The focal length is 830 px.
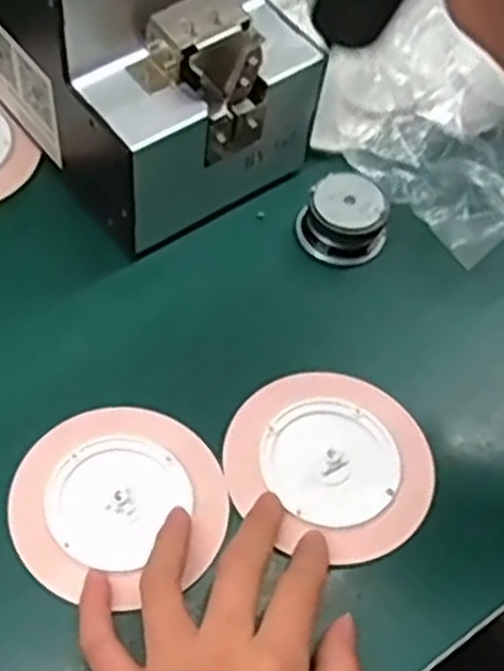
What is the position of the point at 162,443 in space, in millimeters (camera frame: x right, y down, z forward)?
(-44, 53, 402)

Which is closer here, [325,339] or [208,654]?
[208,654]

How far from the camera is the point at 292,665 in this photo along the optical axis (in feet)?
1.00

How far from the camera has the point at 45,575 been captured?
36.1 centimetres

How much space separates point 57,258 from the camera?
465 mm

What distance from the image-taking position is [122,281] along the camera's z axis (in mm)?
463

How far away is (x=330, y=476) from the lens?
15.84 inches

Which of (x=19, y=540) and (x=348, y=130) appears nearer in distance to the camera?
(x=19, y=540)

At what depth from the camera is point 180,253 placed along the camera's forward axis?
47.8 centimetres

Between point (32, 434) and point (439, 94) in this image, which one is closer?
point (32, 434)

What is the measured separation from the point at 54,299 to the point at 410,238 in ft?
0.66

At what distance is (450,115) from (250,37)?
0.357 ft

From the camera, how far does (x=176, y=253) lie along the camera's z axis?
47.7cm

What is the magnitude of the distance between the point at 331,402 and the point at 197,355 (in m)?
0.08

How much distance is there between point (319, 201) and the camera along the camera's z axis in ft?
1.54

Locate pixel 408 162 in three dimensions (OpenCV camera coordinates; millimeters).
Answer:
(88, -97, 500)

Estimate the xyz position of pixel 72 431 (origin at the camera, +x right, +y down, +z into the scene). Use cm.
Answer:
(-8.8, 4.7, 39.8)

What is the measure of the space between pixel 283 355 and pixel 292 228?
8.3 cm

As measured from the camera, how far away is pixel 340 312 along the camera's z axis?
47.2cm

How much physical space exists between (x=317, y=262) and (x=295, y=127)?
0.246 feet

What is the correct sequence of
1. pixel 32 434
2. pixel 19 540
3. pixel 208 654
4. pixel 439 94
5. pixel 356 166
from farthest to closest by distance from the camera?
1. pixel 356 166
2. pixel 439 94
3. pixel 32 434
4. pixel 19 540
5. pixel 208 654

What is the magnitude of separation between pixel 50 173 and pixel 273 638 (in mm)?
306

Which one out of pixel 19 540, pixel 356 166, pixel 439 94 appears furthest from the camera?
pixel 356 166
